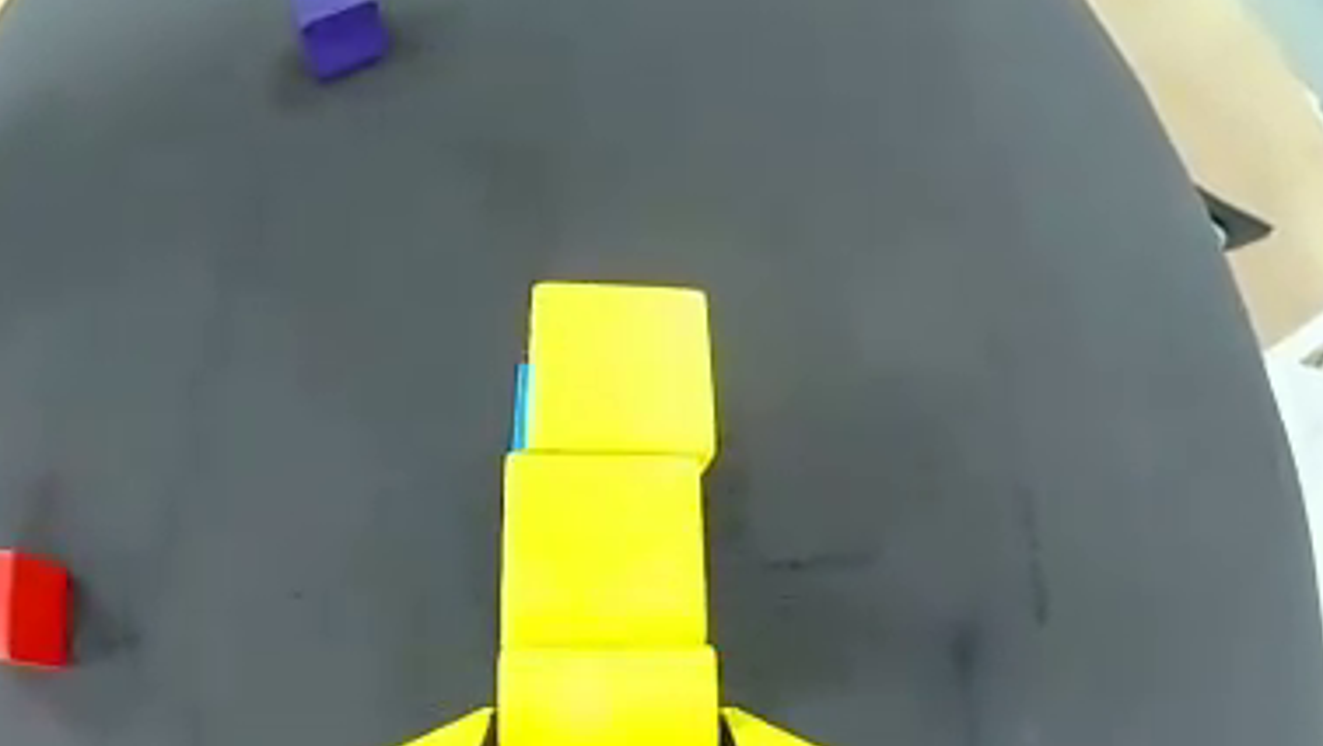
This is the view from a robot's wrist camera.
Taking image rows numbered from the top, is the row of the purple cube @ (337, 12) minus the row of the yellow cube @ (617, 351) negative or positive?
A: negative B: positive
A: negative
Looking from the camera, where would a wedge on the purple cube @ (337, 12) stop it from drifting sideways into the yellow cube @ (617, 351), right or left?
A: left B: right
B: right
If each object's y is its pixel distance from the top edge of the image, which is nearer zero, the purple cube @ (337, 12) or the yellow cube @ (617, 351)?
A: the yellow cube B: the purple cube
B: the purple cube
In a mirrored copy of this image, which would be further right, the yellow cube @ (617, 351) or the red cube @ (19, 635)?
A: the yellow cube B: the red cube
B: the red cube
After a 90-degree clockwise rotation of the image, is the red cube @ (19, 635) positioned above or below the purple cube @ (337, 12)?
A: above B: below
A: above
